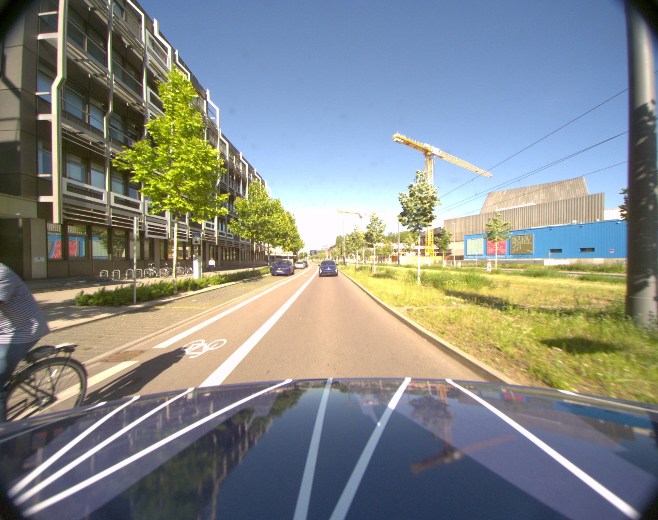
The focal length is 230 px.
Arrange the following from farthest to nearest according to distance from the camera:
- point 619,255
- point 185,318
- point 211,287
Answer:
1. point 619,255
2. point 211,287
3. point 185,318

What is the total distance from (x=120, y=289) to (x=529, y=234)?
68.4 metres

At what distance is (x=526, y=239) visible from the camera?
52302mm

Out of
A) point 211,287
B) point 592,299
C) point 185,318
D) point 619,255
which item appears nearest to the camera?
point 185,318

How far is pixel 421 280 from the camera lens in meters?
12.0

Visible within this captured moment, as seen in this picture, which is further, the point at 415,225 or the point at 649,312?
the point at 415,225

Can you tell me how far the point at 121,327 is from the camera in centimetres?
599

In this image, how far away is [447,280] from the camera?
10.9 m

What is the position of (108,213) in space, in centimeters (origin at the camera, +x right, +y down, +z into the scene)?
(-1327, -294, 1379)

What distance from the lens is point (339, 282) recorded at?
17.1 meters

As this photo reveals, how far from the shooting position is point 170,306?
870cm

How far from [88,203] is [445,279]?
67.7 ft

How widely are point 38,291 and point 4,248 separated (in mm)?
4094

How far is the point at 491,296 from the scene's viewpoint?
8.82m

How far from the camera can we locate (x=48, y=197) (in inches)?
464

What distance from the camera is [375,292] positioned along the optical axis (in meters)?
10.8

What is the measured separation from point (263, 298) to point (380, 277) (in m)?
9.96

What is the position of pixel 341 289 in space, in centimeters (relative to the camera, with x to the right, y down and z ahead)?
(64, 151, 1290)

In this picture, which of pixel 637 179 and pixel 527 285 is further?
pixel 527 285

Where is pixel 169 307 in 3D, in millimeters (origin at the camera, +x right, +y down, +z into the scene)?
(-5836, 1648, 8410)

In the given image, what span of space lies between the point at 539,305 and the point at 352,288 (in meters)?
7.87

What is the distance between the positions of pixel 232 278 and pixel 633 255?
17280mm
